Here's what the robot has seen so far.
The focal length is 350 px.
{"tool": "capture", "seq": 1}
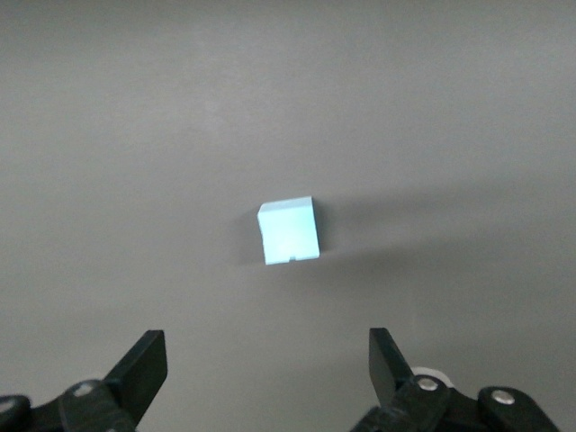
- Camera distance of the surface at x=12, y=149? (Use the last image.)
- ~42.6 cm.
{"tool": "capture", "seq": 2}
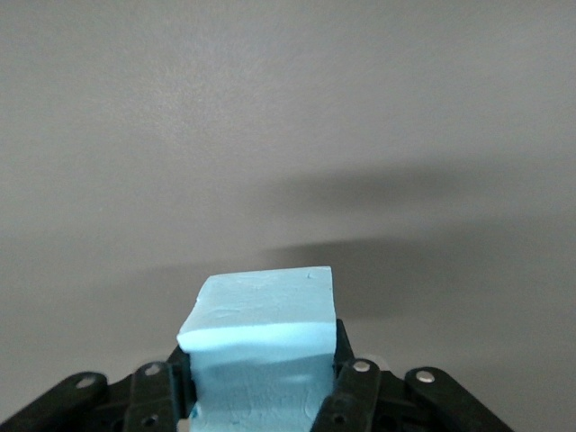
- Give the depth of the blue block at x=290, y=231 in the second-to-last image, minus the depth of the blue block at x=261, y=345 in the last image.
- 24.1 cm.
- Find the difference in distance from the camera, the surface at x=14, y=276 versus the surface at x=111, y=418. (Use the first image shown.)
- ~37.4 cm.
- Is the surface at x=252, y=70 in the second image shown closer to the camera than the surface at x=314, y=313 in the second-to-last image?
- Yes.
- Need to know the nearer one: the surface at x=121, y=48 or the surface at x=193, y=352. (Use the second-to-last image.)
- The surface at x=121, y=48.
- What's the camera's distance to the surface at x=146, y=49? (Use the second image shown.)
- ~25.1 cm.
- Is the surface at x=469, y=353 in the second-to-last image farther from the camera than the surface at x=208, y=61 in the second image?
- Yes.
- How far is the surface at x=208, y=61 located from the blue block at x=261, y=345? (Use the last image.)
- ~20.9 cm.
